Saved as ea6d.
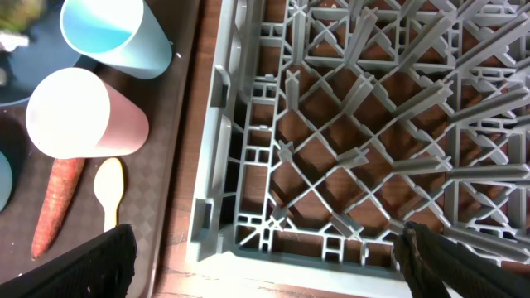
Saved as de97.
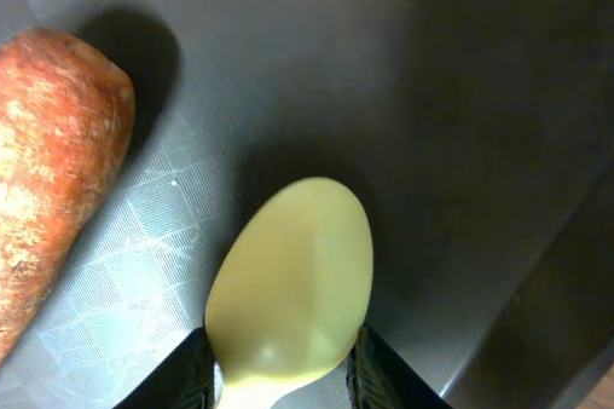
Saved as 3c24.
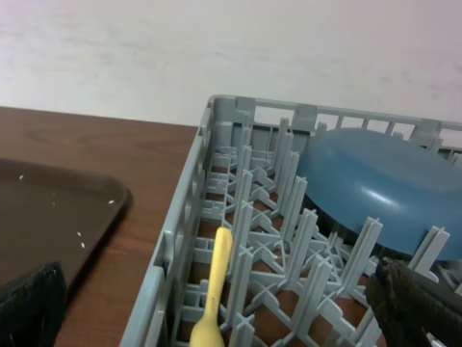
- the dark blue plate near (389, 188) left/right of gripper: right
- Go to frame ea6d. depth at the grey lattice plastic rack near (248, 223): 0.264 m
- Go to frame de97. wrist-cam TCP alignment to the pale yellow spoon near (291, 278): right by 0.004 m / up by 0.026 m
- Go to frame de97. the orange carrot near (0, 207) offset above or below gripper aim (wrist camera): up by 0.047 m
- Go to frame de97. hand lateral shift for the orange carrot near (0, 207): left by 0.043 m
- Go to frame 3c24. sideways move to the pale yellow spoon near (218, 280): right by 0.004 m
